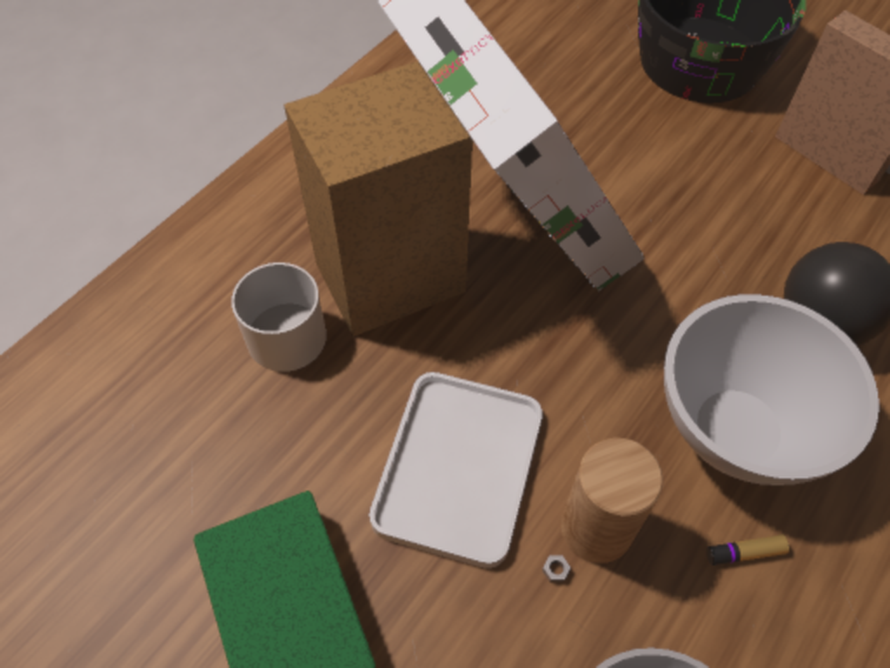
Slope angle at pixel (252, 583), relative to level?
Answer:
0°
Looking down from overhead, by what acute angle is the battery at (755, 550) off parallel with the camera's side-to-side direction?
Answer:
9°
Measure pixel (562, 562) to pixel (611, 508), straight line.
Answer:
7.3cm
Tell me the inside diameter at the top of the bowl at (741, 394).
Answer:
10.7cm
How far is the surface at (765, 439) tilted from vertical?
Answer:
90°
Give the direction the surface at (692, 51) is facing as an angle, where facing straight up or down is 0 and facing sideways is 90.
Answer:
84°
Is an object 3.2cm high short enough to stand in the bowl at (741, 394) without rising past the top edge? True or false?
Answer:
True
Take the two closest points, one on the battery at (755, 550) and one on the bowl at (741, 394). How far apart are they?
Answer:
3.0cm
